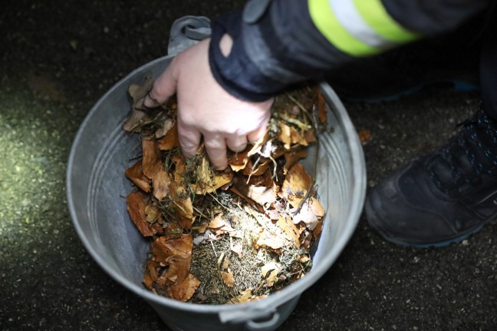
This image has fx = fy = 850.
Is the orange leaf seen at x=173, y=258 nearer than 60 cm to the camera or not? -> no
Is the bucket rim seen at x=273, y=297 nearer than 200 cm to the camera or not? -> yes
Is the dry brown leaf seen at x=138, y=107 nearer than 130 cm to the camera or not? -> yes
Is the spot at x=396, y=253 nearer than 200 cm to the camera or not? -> yes
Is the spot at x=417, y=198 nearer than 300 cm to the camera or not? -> yes
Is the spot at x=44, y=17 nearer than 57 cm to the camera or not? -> no
